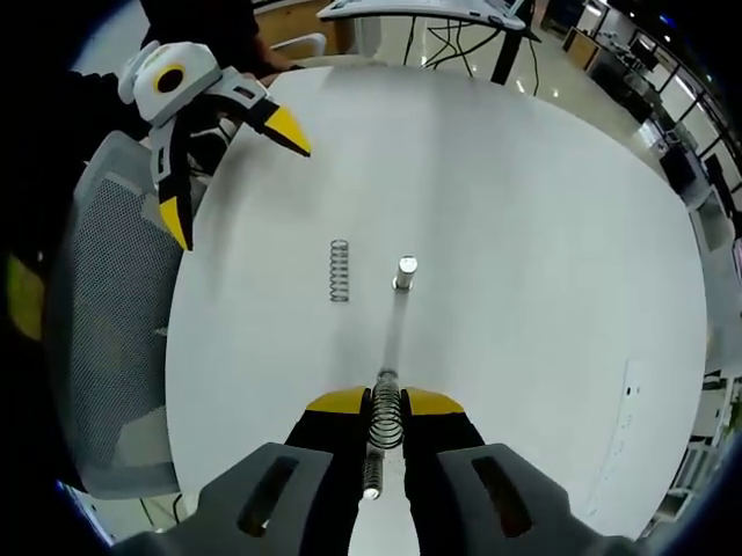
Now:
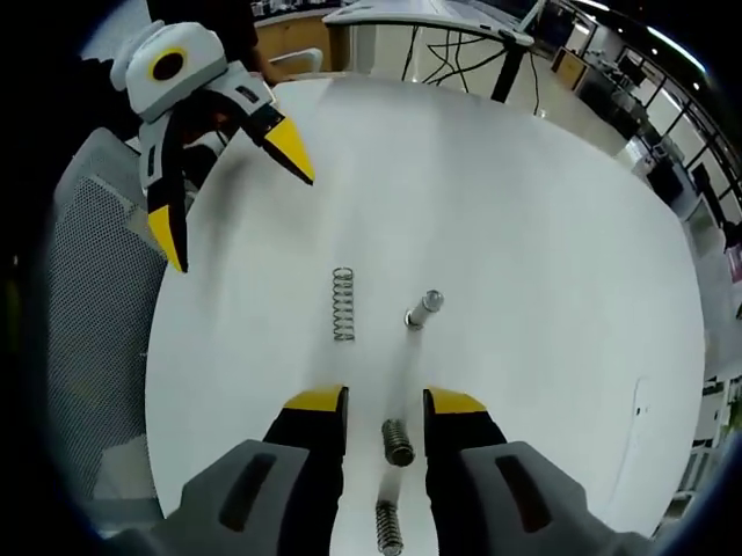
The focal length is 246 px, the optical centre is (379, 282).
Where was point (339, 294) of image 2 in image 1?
[335, 262]
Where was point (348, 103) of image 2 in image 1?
[347, 89]
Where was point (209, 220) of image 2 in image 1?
[219, 201]
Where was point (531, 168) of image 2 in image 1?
[524, 148]
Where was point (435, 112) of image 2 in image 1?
[431, 96]
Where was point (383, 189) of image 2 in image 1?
[377, 169]
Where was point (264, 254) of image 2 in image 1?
[270, 229]
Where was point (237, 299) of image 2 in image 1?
[245, 269]
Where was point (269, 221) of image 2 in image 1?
[274, 200]
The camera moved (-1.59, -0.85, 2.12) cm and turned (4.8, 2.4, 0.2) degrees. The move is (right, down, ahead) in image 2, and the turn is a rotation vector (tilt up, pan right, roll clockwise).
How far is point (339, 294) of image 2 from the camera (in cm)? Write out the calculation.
Match in image 1: (335, 262)
Lens distortion: small
With the camera's turn undone = (335, 262) rotated by (-4.8, -2.4, -0.2) degrees = (324, 283)
Shift in x = 324 − 339 = -15 px
Pixels from centre = 324 − 379 = -55 px
Depth = (focal length × move right − pixels from centre × move ahead) / shift = (246 × (-1.59) − (-55) × 2.12) / (-15) = (-391.14 − (-116.6)) / (-15) = -274.54 / (-15) = 18.3 cm
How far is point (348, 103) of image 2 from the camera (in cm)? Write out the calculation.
Match in image 1: (347, 89)
Lens distortion: too large to triangulate
Depth by eye ≈ 27.2 cm
